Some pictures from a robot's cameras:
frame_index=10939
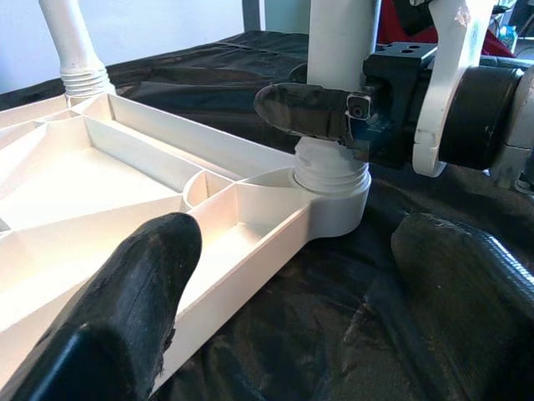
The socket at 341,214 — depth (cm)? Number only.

20.9

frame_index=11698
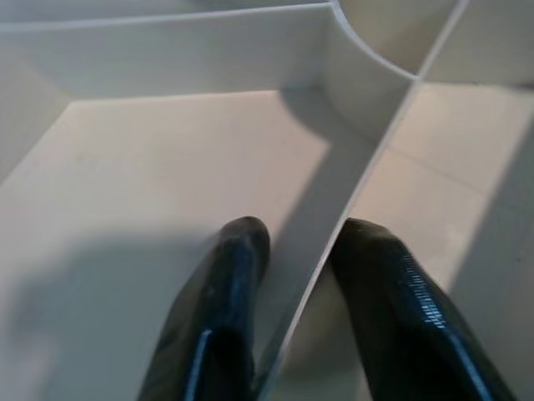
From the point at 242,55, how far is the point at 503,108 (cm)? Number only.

9.4

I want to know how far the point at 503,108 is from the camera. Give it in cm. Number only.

11.9

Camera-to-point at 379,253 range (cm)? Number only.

7.2

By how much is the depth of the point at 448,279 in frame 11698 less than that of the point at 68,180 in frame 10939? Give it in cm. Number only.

16.2

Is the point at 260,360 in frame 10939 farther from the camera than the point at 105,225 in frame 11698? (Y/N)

Y

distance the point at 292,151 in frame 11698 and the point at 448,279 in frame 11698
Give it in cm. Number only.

6.5

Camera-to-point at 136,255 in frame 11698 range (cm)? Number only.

11.5

